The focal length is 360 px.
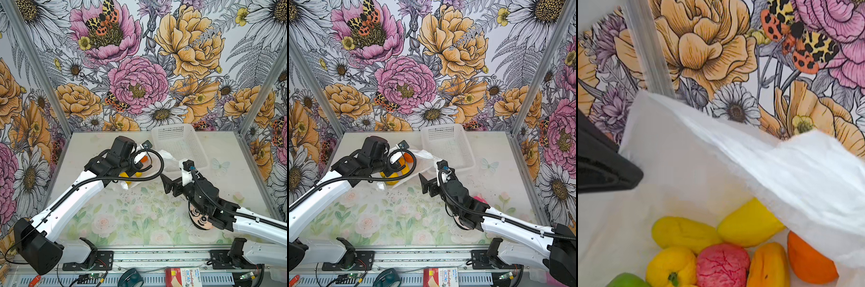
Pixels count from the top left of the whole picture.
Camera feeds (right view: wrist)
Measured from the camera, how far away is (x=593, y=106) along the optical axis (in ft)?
2.547

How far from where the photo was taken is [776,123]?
0.732 metres

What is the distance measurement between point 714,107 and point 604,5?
70.2 centimetres

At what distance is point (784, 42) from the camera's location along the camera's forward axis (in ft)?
2.105

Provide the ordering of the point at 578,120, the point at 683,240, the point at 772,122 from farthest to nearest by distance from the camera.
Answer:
the point at 772,122 → the point at 683,240 → the point at 578,120

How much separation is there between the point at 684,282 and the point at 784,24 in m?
0.431

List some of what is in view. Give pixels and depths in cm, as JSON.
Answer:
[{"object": "fruit", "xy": [713, 285], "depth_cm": 40.6}]

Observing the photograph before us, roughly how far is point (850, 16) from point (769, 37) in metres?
0.157

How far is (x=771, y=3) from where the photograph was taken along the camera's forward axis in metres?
0.626

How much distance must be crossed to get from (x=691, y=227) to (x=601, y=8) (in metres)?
0.353

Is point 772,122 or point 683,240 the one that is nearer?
point 683,240

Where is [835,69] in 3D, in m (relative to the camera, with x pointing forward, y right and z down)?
(0.596, 0.197, -0.116)

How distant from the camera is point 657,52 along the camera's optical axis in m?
0.849

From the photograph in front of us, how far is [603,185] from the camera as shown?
0.203 metres

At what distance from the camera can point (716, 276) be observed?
406mm

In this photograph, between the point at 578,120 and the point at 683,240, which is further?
the point at 683,240

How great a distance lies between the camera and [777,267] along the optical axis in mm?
406

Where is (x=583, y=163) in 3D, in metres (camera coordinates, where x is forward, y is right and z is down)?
(0.189, -0.065, 0.010)
